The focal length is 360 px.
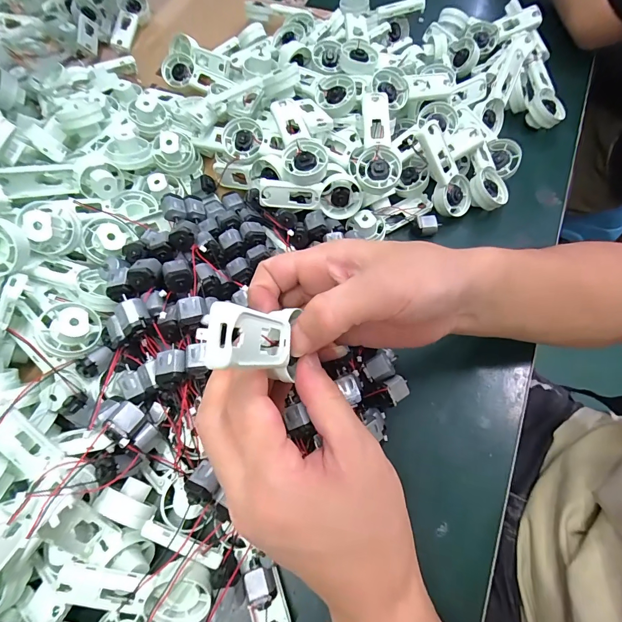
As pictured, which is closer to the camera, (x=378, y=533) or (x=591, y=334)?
(x=378, y=533)

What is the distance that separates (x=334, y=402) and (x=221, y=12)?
65.8cm

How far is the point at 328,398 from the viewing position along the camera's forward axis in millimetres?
179

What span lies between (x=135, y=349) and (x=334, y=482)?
0.587ft

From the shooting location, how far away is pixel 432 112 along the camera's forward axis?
0.36 metres

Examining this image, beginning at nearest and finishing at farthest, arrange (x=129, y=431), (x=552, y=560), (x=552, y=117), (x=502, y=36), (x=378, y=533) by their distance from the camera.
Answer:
(x=378, y=533)
(x=129, y=431)
(x=552, y=560)
(x=552, y=117)
(x=502, y=36)

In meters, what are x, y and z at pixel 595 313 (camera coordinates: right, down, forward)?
(0.207, 0.002, 0.260)

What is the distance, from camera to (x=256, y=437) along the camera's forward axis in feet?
0.50

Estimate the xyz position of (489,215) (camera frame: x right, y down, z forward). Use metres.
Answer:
(0.185, -0.099, 0.370)

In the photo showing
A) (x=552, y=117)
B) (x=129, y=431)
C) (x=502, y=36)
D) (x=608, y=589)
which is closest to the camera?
(x=129, y=431)

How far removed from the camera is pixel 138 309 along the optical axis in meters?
0.24

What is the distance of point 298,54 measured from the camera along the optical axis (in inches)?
15.37

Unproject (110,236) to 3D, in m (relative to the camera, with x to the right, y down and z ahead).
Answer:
(-0.162, -0.060, 0.288)

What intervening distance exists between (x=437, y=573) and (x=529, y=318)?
0.18 m

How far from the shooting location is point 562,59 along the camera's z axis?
0.45 m

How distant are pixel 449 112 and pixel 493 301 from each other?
0.25 metres

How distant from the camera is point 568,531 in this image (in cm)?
32.1

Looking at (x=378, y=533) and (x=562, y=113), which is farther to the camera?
(x=562, y=113)

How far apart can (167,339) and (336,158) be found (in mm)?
228

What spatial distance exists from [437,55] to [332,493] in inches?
19.24

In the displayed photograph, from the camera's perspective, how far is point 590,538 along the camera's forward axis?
0.30 meters

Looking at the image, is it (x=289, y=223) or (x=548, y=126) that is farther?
(x=548, y=126)

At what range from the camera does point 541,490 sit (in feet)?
1.19
